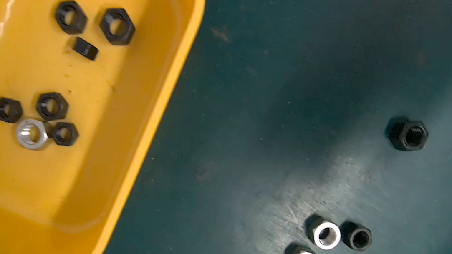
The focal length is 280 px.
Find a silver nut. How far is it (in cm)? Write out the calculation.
Position in the image: (30, 129)
Edges: (31, 119), (31, 149)
Span in the image = 149 - 119 = 30 px
Physical span ≈ 2.3 cm
Distance = focal length · physical span / span in the image = 280 · 2.3 / 30 = 21.5 cm
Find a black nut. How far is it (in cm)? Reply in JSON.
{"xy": [119, 37], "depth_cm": 21.7}
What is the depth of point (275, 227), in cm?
25.9
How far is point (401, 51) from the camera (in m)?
0.241
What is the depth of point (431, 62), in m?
0.243
